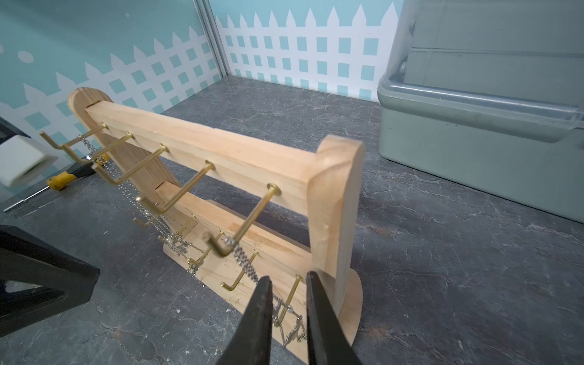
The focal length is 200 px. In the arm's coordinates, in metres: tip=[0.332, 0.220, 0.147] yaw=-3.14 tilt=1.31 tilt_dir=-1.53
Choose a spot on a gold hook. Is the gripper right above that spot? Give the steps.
Gold hook: pixel (272, 192)
Spot straight below the gripper: (311, 356)
Gap right in the image ≈ -0.001 m
Gap up in the image ≈ 0.023 m
Image right, in the arm's axes = (cos(yaw), sin(yaw)) = (cos(-3.14), sin(-3.14)) = (-1.000, -0.002)
Image up, in the arm's axes = (-sin(yaw), cos(yaw)) = (0.002, -1.000)
Move = gap right × image right + gap up × image up = -0.001 × (-1.000, -0.002) + 0.023 × (0.002, -1.000) = (0.001, -0.023) m
Target = tip + move = (0.332, 0.220) + (0.001, -0.023) = (0.333, 0.197) m
Length of the move = √(0.001² + (-0.023)²) = 0.023 m
Lined up (within 0.02 m)? 0.023 ≥ 0.02, so no
